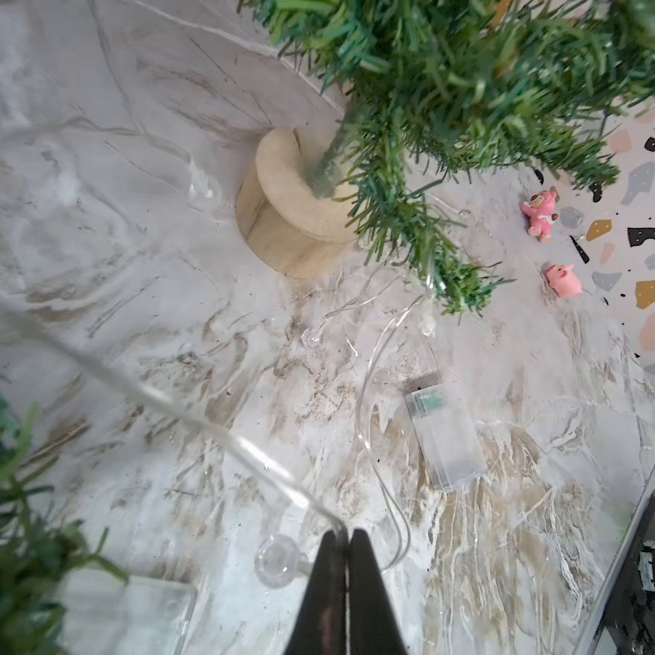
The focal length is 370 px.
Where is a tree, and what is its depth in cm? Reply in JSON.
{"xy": [474, 83], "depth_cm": 12.3}
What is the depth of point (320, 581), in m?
0.072
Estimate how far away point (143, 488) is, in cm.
19.5
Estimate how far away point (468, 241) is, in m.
0.432
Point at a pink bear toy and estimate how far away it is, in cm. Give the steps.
Location: (540, 208)
Opposite edges: (537, 193), (550, 238)
Apparent size = √((550 − 537)² + (238 − 193)²) = 47 px
Actual size ≈ 6.2 cm
Distance = focal length × actual size / apparent size = 370 × 6.2 / 47 = 48.8 cm
